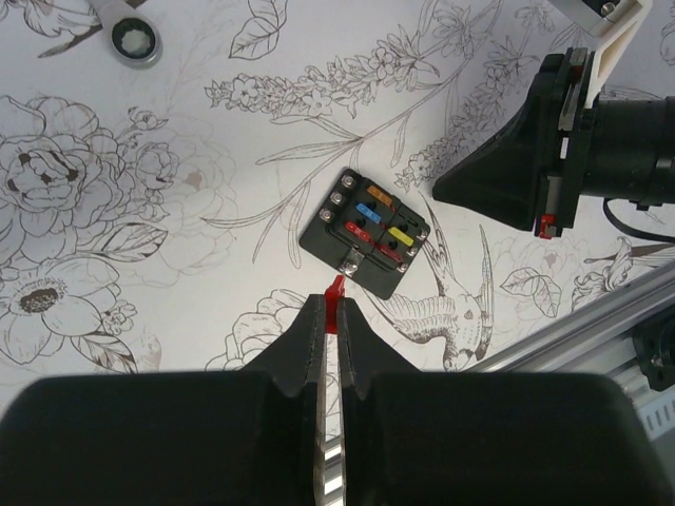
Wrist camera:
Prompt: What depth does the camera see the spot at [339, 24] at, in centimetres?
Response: 30.8 centimetres

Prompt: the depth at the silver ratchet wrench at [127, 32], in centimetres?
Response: 27.3 centimetres

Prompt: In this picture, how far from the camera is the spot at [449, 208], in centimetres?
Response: 34.1 centimetres

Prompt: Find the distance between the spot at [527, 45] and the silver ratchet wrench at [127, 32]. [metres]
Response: 0.314 metres

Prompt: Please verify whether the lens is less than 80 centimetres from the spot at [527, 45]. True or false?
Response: true

